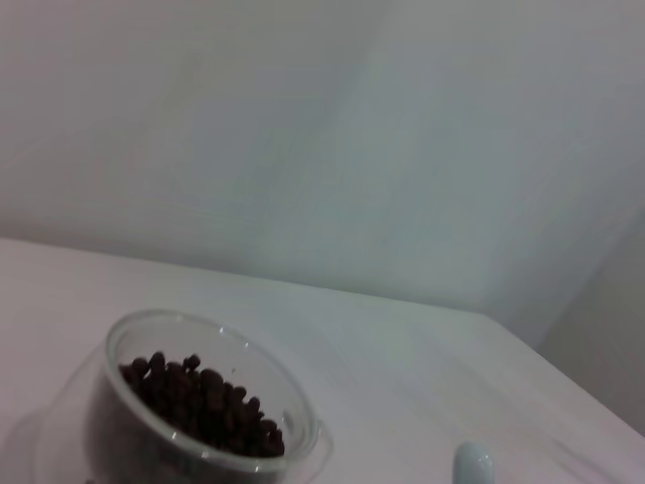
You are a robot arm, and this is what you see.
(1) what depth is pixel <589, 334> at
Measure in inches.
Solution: 41.6
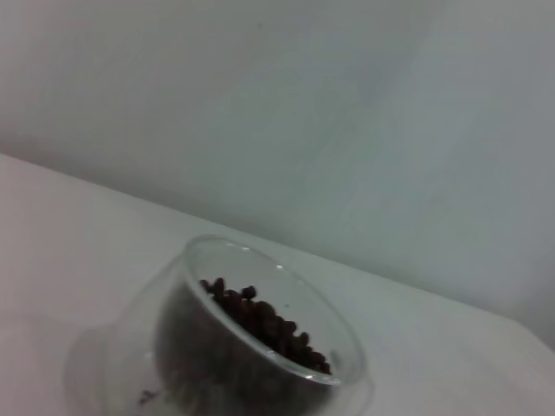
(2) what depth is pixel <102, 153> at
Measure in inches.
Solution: 17.9
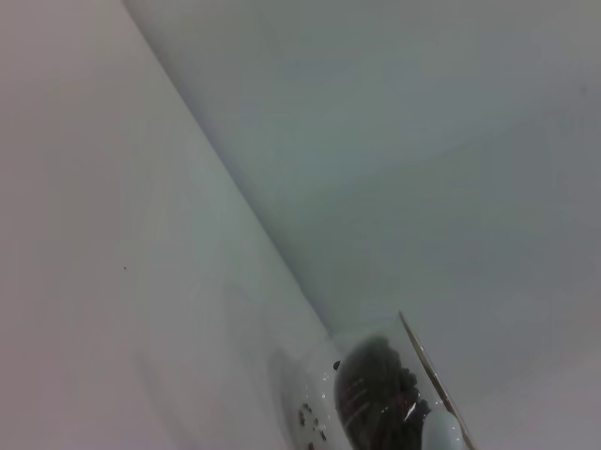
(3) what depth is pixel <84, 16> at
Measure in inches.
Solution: 13.4
